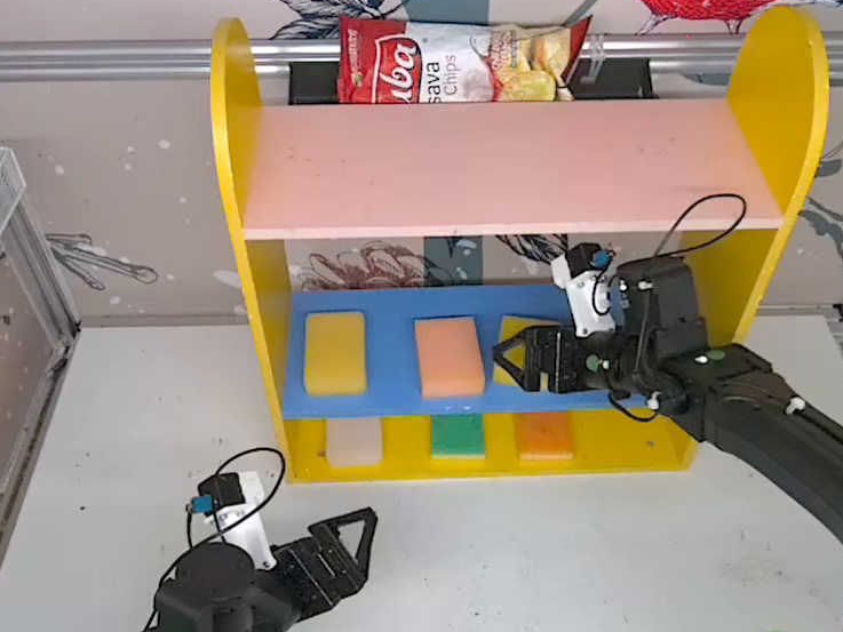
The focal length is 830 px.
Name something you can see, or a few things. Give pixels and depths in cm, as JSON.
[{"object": "pale pink sponge", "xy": [352, 441], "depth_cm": 104.8}, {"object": "green scouring sponge", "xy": [455, 436], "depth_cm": 106.7}, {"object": "orange scouring sponge", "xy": [545, 436], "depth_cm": 106.2}, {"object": "yellow rectangular sponge", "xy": [335, 352], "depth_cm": 97.6}, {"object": "red chips bag", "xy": [380, 61], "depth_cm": 87.5}]
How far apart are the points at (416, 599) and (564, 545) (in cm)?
19.1
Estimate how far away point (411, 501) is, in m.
1.039
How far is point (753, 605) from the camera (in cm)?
95.9
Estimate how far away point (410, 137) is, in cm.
82.8
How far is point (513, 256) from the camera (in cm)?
120.0
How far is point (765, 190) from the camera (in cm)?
78.7
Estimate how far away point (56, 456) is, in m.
1.094
